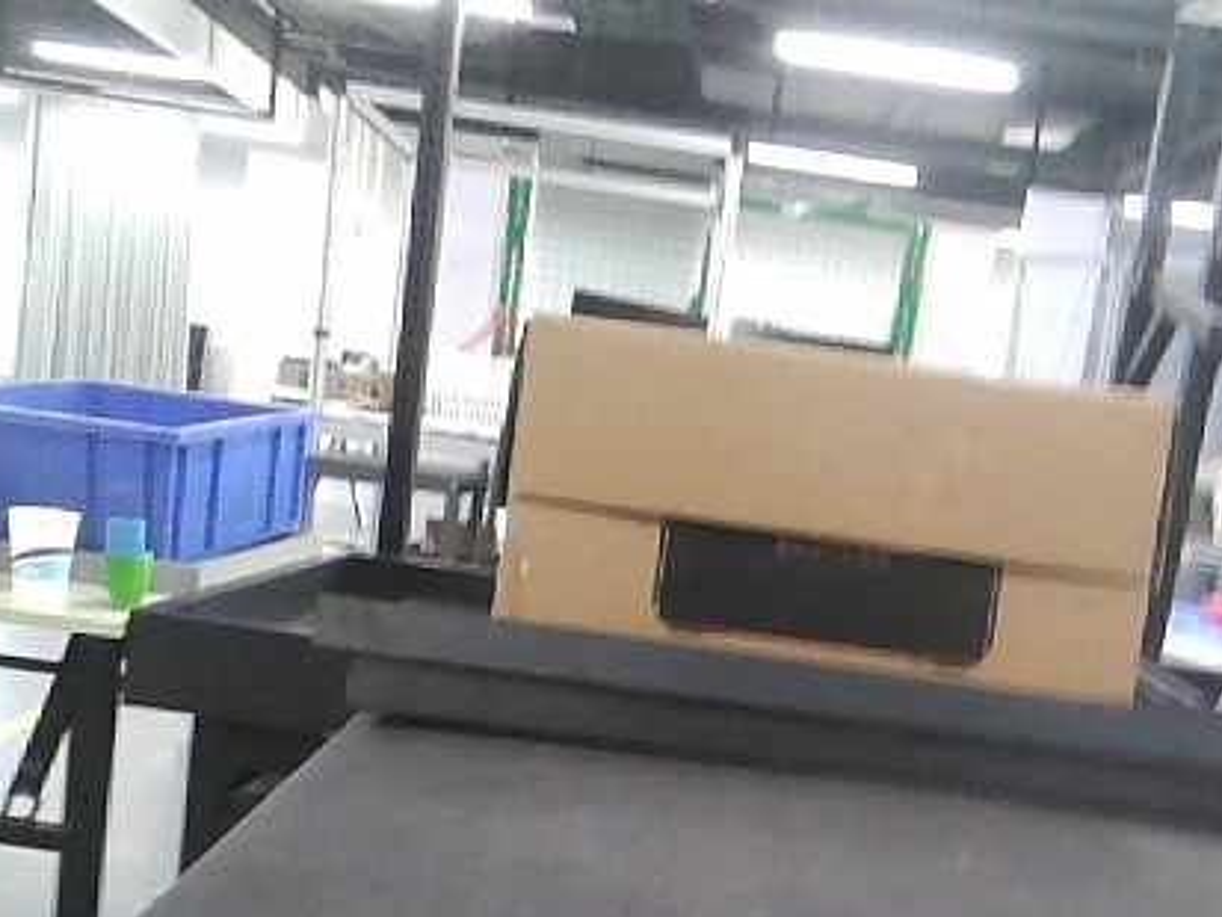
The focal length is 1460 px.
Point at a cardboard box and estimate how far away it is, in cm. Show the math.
Position in the image: (779, 501)
Edges: (512, 465), (1151, 550)
Size in the image = √((1151 - 512)² + (550 - 465)²) = 645 px
Physical size ≈ 44.2 cm
Depth = focal length × physical size / size in the image = 1460 × 44.2 / 645 = 100.0 cm
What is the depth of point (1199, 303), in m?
1.59
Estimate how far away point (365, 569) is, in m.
1.56
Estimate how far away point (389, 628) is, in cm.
96.5
